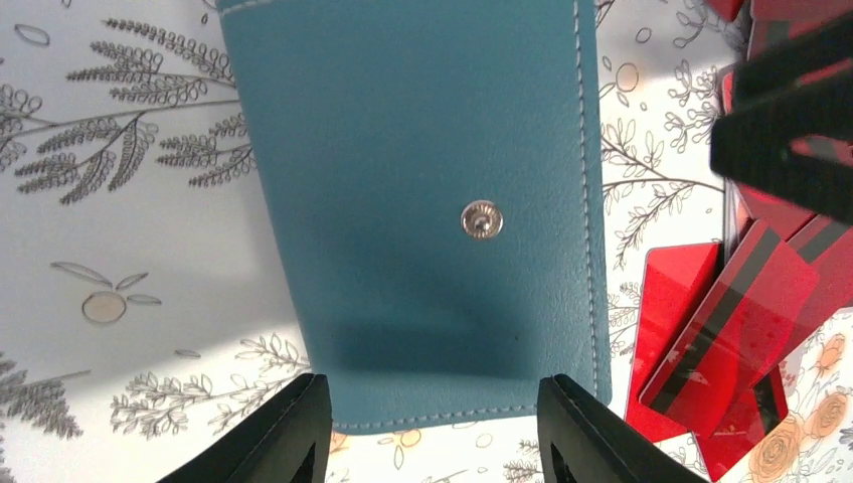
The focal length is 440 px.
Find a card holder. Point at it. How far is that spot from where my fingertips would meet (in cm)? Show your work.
Where the fingertips would meet: at (436, 397), depth ~ 9.5 cm
Card holder: at (418, 101), depth ~ 8.7 cm
Ahead = object depth - fingertip depth = 8.7 - 9.5 = -0.8 cm
Right of the fingertips ~ -0.4 cm
Down from the fingertips ~ -6.2 cm
Straight-line distance = sqrt(ahead**2 + right**2 + down**2) = sqrt((-0.8)**2 + (-0.4)**2 + (-6.2)**2) = 6.3 cm
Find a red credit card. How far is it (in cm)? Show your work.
Location: (723, 352)
Edges: (680, 422), (793, 250)
Size in pixels = sqrt((793 - 680)**2 + (422 - 250)**2) = 206 px
True size ~ 8.6 cm
Distance from the camera = focal length * true size / size in pixels = 440 * 8.6 / 206 = 18.4 cm
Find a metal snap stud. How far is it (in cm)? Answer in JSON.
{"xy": [481, 213], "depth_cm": 9.3}
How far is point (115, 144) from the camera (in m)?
0.095
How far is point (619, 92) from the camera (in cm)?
13.8
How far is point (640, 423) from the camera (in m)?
0.176
